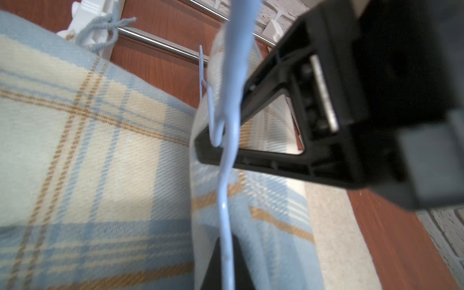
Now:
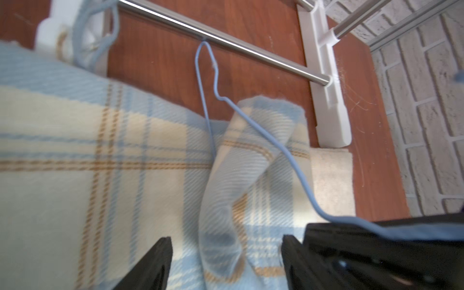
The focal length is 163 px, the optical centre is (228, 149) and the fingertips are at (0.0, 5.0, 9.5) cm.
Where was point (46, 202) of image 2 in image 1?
[18, 128]
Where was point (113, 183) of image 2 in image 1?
[87, 129]
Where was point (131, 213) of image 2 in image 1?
[100, 163]
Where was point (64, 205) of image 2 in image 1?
[35, 135]
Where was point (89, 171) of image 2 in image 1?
[65, 112]
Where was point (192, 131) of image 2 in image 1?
[171, 111]
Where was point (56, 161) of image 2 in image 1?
[38, 98]
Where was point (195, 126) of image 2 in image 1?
[175, 107]
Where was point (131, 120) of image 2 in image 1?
[112, 86]
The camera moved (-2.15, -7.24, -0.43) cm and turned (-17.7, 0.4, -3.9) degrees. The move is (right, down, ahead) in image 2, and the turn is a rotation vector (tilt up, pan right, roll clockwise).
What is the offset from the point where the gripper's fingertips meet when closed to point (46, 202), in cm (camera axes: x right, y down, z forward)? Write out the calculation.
In image 1: (18, 128)
Lens distortion: small
Without the rotation = (18, 128) rotated by (17.7, -0.4, 3.9) degrees = (-5, 55)
Shift in y = 55 − 202 = -147 px
Pixels from centre = 55 − 149 = -94 px
Depth = (focal length × move down − pixels from centre × move ahead) / shift = (163 × (-7.24) − (-94) × (-0.43)) / (-147) = (-1180.12 − 40.42) / (-147) = -1220.54 / (-147) = 8.3 cm
Right of the camera ≈ -9.3 cm
Down from the camera ≈ 2.5 cm
From the fingertips = (right, down, depth) − fingertips = (-9.3, 2.5, 8.3) − (0.0, 5.0, 9.5) = (-9.3, -2.5, -1.2) cm
Between the fingers? no
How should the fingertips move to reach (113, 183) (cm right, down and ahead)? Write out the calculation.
In image 1: (87, 129)
Lens distortion: small
Without the rotation = (87, 129) rotated by (17.7, -0.4, 3.9) degrees = (74, 63)
Shift in y = 63 − 183 = -120 px
Pixels from centre = 63 − 149 = -86 px
Depth = (focal length × move down − pixels from centre × move ahead) / shift = (163 × (-7.24) − (-86) × (-0.43)) / (-120) = (-1180.12 − 36.98) / (-120) = -1217.1 / (-120) = 10.1 cm
Right of the camera = (x − centre x) × depth / focal length = (113 − 228) × 10.1 / 163 = -7.1 cm
Down from the camera = (y − centre y) × depth / focal length = (183 − 149) × 10.1 / 163 = 2.1 cm
From the fingertips = (right, down, depth) − fingertips = (-7.1, 2.1, 10.1) − (0.0, 5.0, 9.5) = (-7.1, -2.9, 0.6) cm
Between the fingers? no
